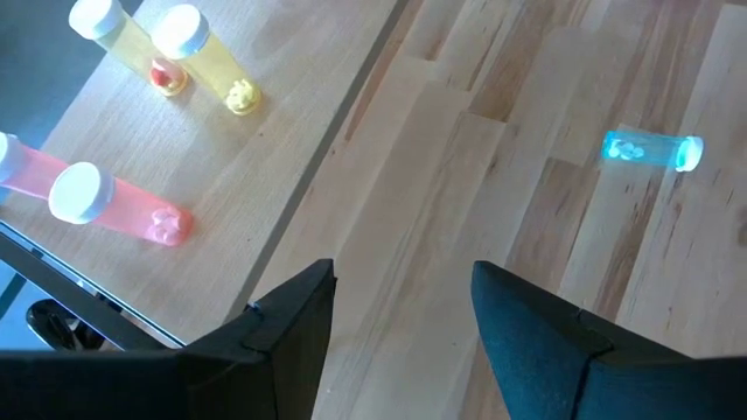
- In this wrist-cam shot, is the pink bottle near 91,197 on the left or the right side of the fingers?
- Easy: left.
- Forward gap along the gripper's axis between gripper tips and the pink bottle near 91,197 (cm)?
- Around 5.3 centimeters to go.
